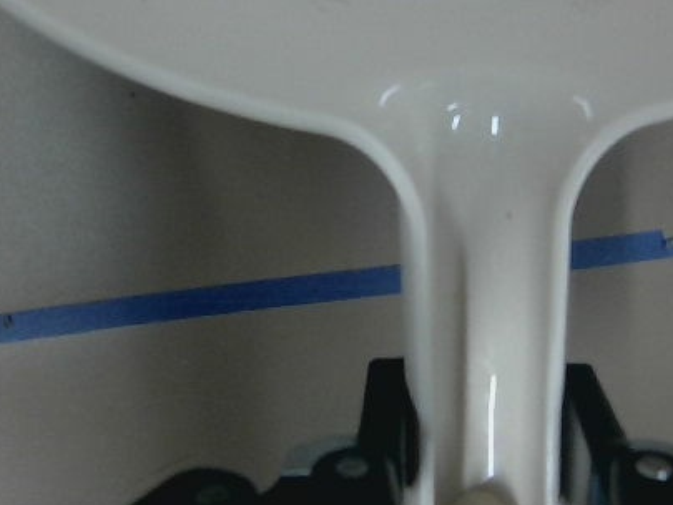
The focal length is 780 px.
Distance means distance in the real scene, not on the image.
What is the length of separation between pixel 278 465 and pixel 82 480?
65 millimetres

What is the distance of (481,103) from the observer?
143mm

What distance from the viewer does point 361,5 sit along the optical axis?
0.18 m

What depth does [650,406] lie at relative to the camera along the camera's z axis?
0.820 ft

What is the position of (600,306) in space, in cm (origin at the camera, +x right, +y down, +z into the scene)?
(8.1, 1.7, 23.1)

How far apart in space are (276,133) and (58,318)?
0.289ft

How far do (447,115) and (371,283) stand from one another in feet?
0.31

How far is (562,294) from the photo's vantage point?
0.14 m

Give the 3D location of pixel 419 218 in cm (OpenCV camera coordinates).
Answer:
(1.5, -0.6, 13.9)

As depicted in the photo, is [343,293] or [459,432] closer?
[459,432]

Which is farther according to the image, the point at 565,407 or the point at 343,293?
the point at 343,293

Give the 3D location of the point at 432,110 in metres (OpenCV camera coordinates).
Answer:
(0.018, -0.027, 0.144)

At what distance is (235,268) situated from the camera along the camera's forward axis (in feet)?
0.75

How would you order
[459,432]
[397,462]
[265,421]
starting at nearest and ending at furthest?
[397,462] < [459,432] < [265,421]

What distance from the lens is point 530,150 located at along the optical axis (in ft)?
0.46

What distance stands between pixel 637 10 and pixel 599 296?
100 mm

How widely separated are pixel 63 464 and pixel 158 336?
2.45 inches

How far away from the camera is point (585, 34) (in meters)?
0.15

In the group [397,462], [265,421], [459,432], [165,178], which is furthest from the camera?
[265,421]

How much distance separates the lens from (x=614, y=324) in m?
0.23

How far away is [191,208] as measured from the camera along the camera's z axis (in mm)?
220

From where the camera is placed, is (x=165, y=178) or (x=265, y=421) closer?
(x=165, y=178)

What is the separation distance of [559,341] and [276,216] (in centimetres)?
10.0
